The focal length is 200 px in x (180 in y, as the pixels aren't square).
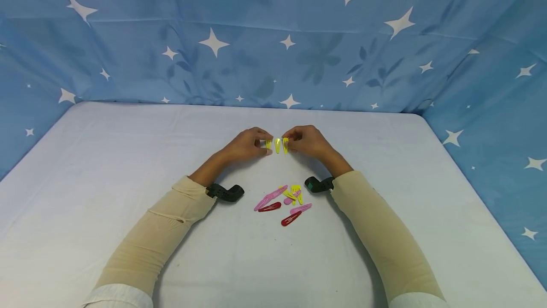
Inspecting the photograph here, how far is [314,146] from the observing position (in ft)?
1.377

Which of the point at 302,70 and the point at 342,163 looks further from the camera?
the point at 302,70

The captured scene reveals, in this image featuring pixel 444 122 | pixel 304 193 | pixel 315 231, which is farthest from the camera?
pixel 444 122

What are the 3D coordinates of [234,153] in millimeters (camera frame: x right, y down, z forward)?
(-71, 0, 404)

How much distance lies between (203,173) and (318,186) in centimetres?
22.5

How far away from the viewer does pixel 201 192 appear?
348mm

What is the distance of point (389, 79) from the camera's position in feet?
1.702

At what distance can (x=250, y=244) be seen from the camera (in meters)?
0.355

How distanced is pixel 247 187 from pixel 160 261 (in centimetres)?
19.9

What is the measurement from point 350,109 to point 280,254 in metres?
0.486

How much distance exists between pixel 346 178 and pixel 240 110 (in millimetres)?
379

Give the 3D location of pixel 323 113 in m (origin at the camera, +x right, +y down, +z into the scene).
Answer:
(0.163, -0.138, 0.613)

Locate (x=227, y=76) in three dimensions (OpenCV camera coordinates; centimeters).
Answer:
(-10.6, -21.8, 50.7)

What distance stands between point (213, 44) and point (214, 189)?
343 mm

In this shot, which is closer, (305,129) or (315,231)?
(315,231)

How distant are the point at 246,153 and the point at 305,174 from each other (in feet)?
0.476

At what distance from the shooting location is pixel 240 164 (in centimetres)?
45.9

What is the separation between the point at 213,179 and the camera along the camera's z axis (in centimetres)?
38.1

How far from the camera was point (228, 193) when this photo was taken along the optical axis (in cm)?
38.0

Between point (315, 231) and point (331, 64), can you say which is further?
point (331, 64)

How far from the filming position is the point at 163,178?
1.418 ft

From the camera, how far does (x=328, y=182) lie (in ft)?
1.302

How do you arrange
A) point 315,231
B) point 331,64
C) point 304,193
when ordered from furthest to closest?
1. point 331,64
2. point 304,193
3. point 315,231
